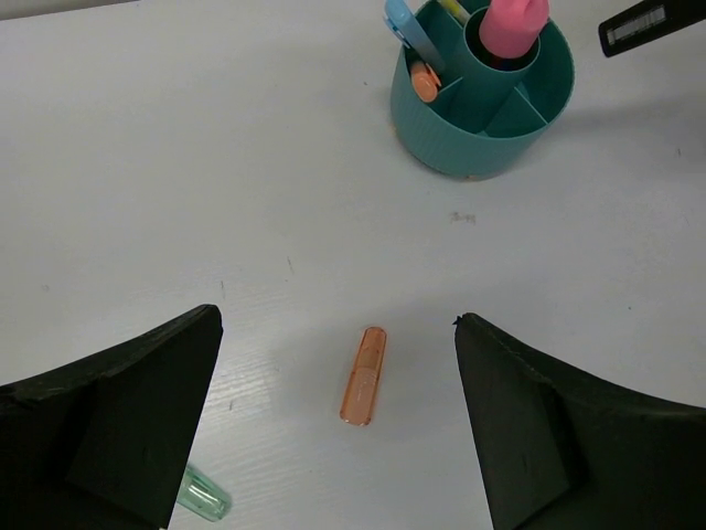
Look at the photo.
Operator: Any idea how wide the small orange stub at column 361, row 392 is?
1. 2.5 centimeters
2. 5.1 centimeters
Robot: 1
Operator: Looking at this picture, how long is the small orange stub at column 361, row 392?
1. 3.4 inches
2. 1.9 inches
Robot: 1
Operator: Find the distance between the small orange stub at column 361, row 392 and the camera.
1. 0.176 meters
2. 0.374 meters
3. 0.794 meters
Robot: 2
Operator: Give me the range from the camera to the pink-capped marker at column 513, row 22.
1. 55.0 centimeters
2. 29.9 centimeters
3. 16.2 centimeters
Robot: 2
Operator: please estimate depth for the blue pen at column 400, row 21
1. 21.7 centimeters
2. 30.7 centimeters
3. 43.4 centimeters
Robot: 2
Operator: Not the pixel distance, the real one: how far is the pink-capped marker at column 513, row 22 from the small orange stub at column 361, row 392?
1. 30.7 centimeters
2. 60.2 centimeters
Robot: 1
